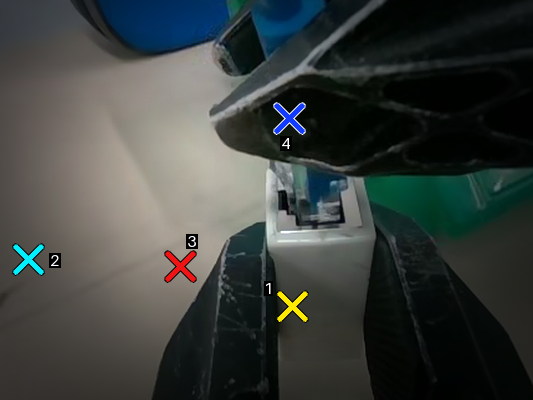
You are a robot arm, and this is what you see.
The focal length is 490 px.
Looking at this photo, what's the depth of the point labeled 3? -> 17.5 centimetres.
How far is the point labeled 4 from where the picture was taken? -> 6.0 centimetres.
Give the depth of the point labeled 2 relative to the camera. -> 19.2 centimetres.
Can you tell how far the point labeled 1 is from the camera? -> 8.3 centimetres.
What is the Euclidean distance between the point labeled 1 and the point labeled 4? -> 3.6 centimetres.
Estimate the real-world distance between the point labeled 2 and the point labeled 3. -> 6.4 centimetres.
